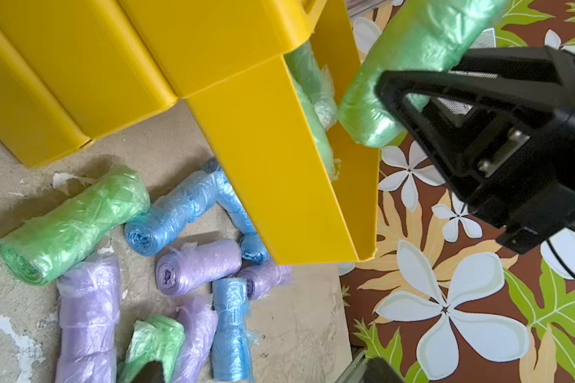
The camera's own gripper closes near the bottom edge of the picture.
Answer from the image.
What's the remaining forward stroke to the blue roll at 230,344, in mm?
I'd say 188 mm.
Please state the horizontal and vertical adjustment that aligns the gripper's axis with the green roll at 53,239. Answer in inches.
Move the gripper 5.5 in left and 1.7 in down.
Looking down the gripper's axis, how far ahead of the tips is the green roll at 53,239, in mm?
Estimated 122 mm.
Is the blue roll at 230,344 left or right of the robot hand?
Left, judging by the image.
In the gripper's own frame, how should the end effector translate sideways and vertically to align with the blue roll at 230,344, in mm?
The alignment correction needed for the blue roll at 230,344 in the gripper's own frame is 41 mm left and 214 mm down.
